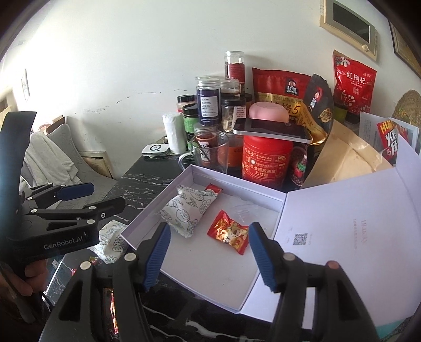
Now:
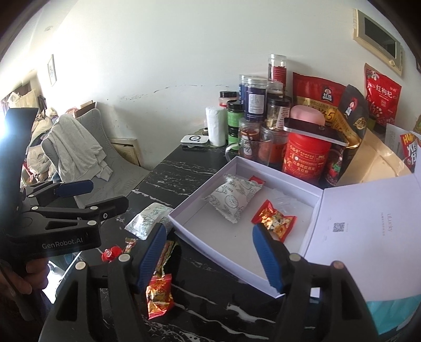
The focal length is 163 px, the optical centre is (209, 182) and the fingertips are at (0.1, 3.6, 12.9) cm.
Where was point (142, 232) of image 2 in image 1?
[101, 252]
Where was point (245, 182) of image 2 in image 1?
[198, 193]
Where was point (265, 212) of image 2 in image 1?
[220, 223]
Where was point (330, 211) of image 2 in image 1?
[292, 219]
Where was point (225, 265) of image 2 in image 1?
[182, 281]
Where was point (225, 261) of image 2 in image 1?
[182, 277]
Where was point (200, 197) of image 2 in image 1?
[153, 212]
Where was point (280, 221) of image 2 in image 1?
[236, 233]
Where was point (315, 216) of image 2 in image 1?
[277, 224]
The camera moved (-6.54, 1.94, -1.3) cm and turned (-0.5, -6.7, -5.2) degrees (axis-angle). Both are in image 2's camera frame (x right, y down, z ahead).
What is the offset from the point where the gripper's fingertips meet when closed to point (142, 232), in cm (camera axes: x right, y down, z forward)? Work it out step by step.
In image 1: (101, 252)
Lens distortion: too large to triangulate
Depth ~ 27.8 cm
Right of the camera ~ -12.6 cm
Down from the camera ~ 9.6 cm
From the fingertips = (right, down, depth) - fingertips = (-12.6, 9.6, 27.8) - (0.1, 3.6, 12.9) = (-12.7, 6.0, 14.9) cm
If I closed now, would that point be between the fingertips? no
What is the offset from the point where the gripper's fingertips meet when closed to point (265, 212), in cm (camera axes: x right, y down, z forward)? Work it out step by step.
In image 1: (220, 223)
Lens distortion: too large to triangulate
Depth ~ 31.6 cm
Right of the camera ~ 11.4 cm
Down from the camera ~ 6.2 cm
From the fingertips = (right, down, depth) - fingertips = (11.4, 6.2, 31.6) - (0.1, 3.6, 12.9) = (11.3, 2.6, 18.7) cm
If I closed now, would that point be between the fingertips? no
